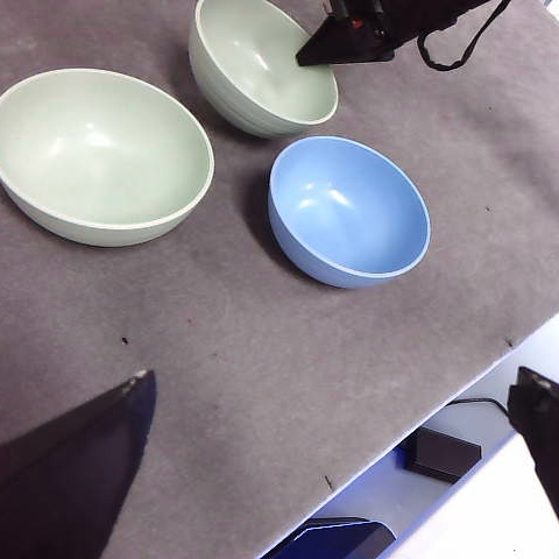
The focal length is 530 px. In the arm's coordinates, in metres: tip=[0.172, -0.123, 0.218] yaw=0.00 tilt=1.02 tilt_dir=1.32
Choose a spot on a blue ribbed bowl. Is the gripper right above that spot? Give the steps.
Blue ribbed bowl: pixel (347, 209)
Where the gripper would land: (195, 538)
Offset right in the picture ≈ 0.094 m
Offset up in the picture ≈ 0.273 m
Picture right, in the arm's axes = (cos(yaw), sin(yaw)) = (cos(0.00), sin(0.00)) = (1.000, 0.000)
Picture up, in the arm's axes = (-sin(yaw), cos(yaw)) = (0.000, 1.000)
Move = offset right × picture right + offset up × picture up = 0.094 × (1.000, 0.000) + 0.273 × (0.000, 1.000) = (0.094, 0.273) m
New position = tip + move = (0.172, -0.123) + (0.094, 0.273) = (0.266, 0.150) m
Length of the move = √(0.094² + 0.273²) = 0.289 m
Lined up (within 0.02 m)? 0.289 ≥ 0.02, so no
